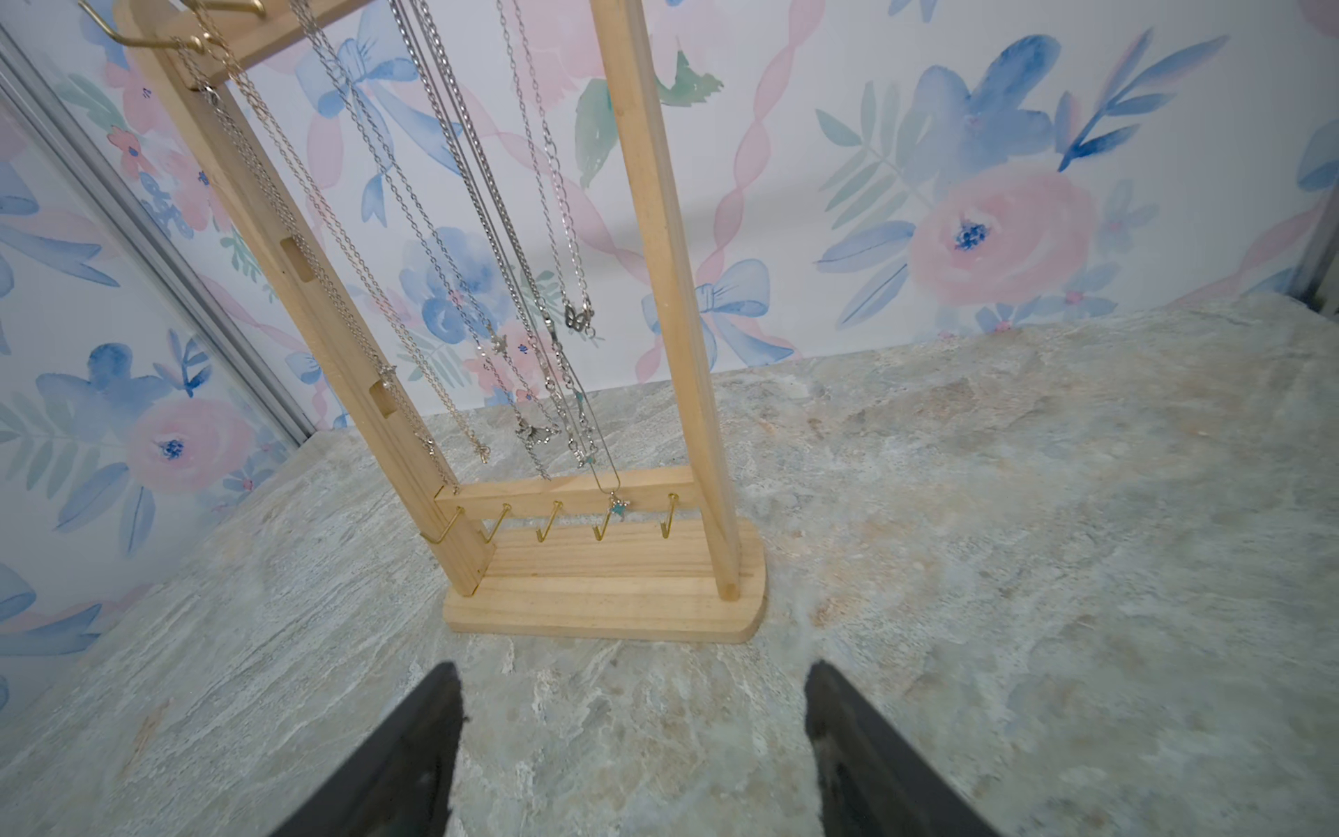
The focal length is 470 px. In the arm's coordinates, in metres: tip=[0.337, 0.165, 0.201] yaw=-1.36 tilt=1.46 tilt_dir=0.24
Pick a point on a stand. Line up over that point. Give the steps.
Stand: at (652, 216)
Going straight down, the gripper lands: below the image
Gap right in the image ≈ 0.019 m
Gap up in the image ≈ 0.155 m
Image right, in the arm's axes = (cos(yaw), sin(yaw)) = (cos(-1.36), sin(-1.36)) = (0.209, -0.978)
Image up, in the arm's axes = (-sin(yaw), cos(yaw)) = (0.978, 0.209)
Move = gap right × image right + gap up × image up = 0.019 × (0.209, -0.978) + 0.155 × (0.978, 0.209) = (0.156, 0.014) m
New position = tip + move = (0.337, 0.165) + (0.156, 0.014) = (0.493, 0.179) m
Distance to move = √(0.156² + 0.014²) = 0.157 m
Lined up before the move (within 0.02 m)? 0.157 ≥ 0.02, so no
